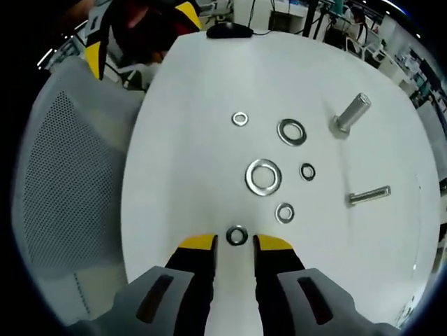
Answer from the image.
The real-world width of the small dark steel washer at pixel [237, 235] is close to 19 mm.
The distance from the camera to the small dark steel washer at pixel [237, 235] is 120 mm.
